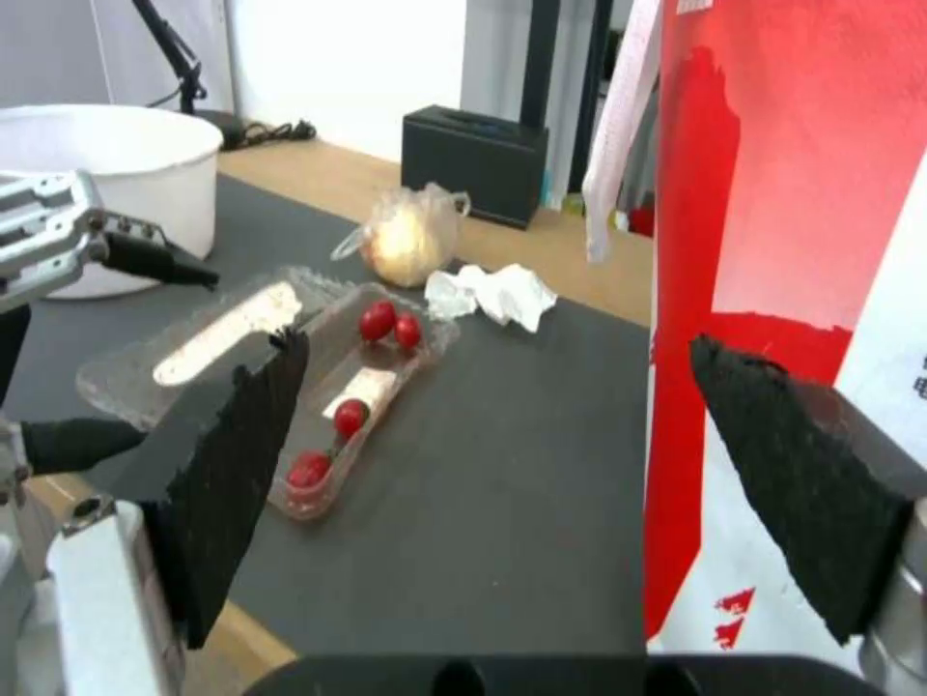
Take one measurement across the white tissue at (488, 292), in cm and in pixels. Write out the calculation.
Real size ≈ 13.6 cm
Opposite edges: (427, 283), (554, 303)
Size in the image = √((554 - 427)² + (303 - 283)²) = 129 px
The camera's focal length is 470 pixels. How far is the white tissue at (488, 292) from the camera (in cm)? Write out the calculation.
Depth = focal length × real size / size in the image = 470 × 13.6 / 129 = 49.6 cm
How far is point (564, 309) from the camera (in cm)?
51.0
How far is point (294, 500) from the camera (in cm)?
25.5
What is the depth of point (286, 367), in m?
0.108
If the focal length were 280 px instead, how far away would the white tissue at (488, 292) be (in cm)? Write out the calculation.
Depth = focal length × real size / size in the image = 280 × 13.6 / 129 = 29.5 cm
